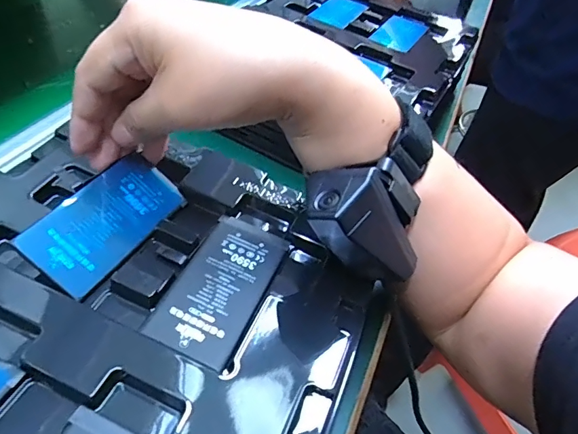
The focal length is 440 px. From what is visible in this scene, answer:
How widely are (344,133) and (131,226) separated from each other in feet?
0.416

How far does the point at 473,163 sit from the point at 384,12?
282 millimetres

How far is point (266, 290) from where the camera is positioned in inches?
9.23

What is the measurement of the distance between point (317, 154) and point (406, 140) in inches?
1.81

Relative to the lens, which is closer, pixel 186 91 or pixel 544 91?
pixel 186 91

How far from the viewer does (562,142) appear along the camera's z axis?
0.593 meters

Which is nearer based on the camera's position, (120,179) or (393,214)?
(393,214)

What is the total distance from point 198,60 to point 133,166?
9.7 cm

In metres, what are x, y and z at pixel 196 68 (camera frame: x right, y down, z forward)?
(-0.040, -0.065, 0.190)

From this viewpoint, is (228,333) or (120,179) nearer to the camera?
(228,333)

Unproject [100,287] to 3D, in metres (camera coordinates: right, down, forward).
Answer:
(-0.094, 0.035, 0.221)

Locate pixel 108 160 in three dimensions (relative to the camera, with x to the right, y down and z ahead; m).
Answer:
(-0.102, -0.032, 0.250)

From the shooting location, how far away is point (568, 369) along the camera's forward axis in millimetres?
191

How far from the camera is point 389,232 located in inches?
8.28

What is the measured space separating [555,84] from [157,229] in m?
0.549

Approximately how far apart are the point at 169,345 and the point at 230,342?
0.028 metres

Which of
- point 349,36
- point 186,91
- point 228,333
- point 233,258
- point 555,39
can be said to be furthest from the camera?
point 555,39

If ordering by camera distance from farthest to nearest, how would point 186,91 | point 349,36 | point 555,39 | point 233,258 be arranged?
point 555,39 > point 349,36 > point 233,258 > point 186,91

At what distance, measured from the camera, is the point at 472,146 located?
649 millimetres

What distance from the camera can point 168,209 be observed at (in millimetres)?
260

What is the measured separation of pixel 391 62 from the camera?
42.0cm

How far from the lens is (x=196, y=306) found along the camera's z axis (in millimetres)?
223

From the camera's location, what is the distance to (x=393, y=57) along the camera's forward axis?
1.403 ft
